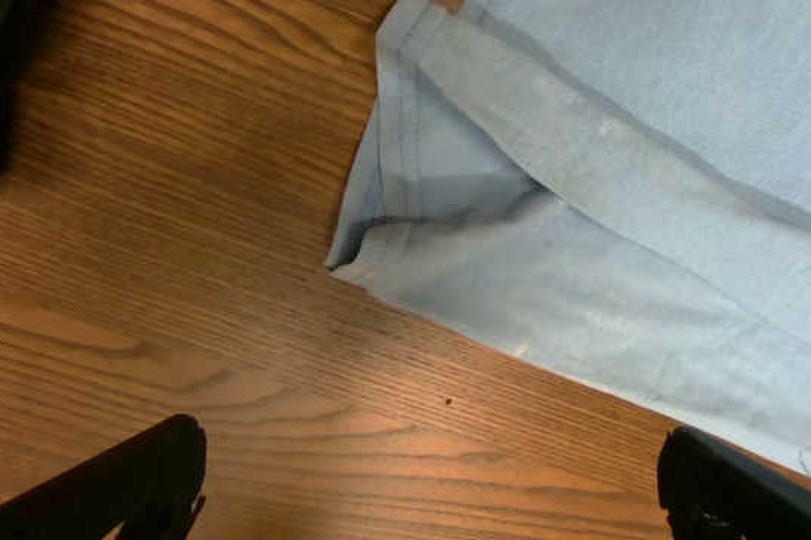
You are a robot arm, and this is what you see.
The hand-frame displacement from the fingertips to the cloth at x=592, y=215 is 6.4 cm to the right, 0.6 cm up and 11.6 cm forward.
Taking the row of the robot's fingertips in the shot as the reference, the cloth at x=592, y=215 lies above it.
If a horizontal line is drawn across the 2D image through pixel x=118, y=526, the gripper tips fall above it.
